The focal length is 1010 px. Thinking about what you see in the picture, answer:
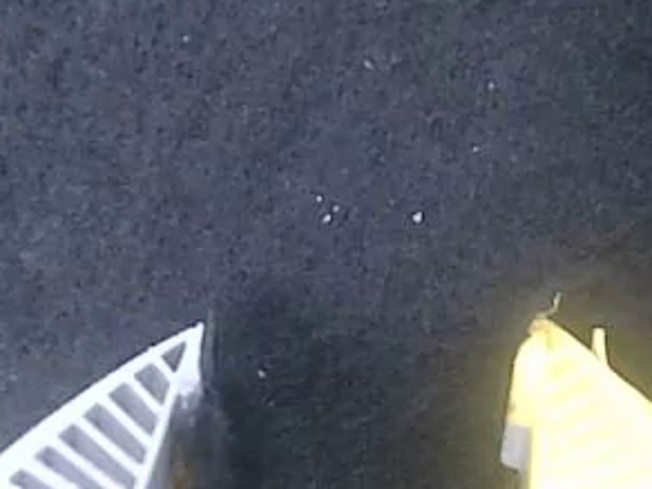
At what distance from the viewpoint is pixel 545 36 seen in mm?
141

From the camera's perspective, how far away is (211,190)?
0.136 m

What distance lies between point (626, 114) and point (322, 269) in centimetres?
4.8

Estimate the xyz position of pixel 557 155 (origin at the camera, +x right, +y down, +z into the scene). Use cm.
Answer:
(3.2, -1.2, 14.0)

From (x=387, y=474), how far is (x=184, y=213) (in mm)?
44

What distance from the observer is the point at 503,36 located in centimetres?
14.1

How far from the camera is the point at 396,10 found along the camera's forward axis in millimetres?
139

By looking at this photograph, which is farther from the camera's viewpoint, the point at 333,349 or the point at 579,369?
the point at 333,349

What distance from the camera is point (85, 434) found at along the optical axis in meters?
0.099

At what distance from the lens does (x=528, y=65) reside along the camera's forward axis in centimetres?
14.1

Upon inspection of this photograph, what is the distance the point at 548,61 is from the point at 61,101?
67 mm

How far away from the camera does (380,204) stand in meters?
0.138

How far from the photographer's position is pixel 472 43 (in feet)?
0.460

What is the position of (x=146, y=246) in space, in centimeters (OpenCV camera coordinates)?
(-2.4, 0.0, 13.5)

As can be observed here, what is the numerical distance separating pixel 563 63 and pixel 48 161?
0.072 metres

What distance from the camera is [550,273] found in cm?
14.0

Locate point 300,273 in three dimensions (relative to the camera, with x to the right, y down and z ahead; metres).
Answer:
(-0.003, 0.004, 0.136)

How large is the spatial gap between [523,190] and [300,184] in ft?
0.101

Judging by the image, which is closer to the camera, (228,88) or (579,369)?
(579,369)
